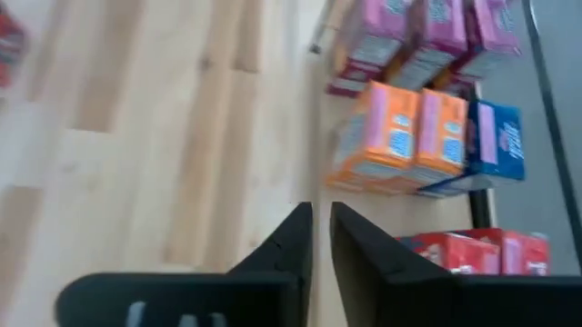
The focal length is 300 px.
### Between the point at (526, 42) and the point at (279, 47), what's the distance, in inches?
76.0 inches

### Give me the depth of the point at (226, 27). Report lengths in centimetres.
42.3 centimetres

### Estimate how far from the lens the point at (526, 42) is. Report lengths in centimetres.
168.4 centimetres

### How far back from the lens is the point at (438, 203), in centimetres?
38.1 centimetres

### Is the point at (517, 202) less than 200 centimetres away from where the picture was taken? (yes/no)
Yes

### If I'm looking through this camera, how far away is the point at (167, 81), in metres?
0.384 metres

